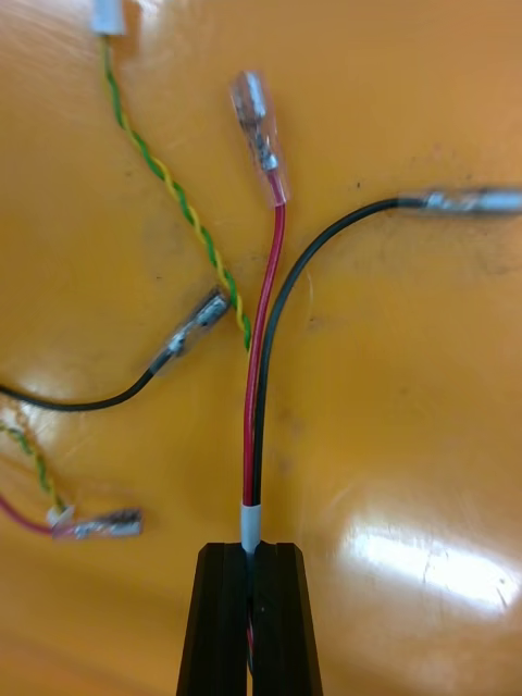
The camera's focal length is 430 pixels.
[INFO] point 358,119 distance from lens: 0.08 meters
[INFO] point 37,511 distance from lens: 0.12 meters
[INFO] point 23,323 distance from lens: 0.10 meters
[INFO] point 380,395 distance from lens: 0.10 meters
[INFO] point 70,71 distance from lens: 0.08 meters
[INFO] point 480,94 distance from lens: 0.08 meters
